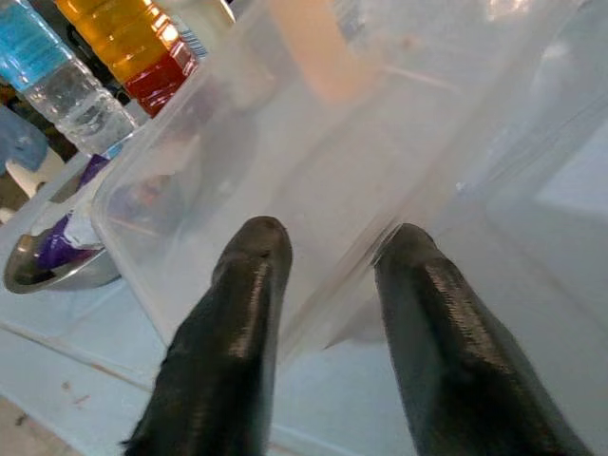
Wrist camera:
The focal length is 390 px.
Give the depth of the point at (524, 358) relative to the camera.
0.062 meters from the camera.
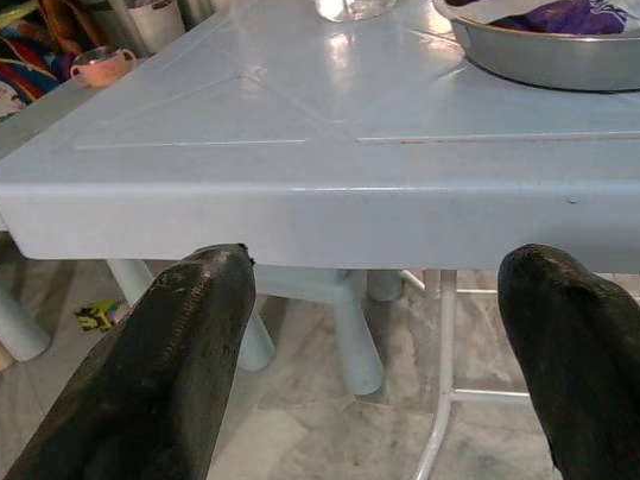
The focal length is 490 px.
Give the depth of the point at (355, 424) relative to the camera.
0.935 meters from the camera.
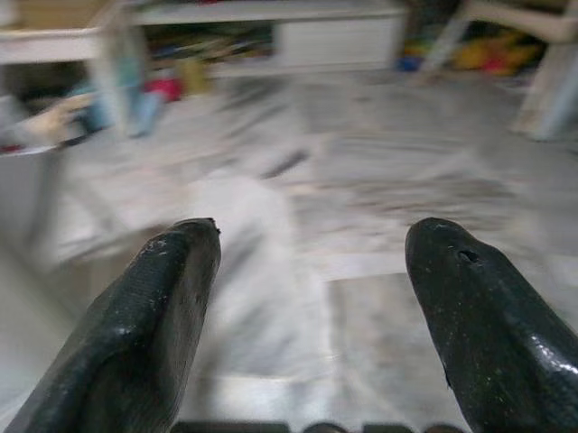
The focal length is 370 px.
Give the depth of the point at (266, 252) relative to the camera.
1.019 meters from the camera.
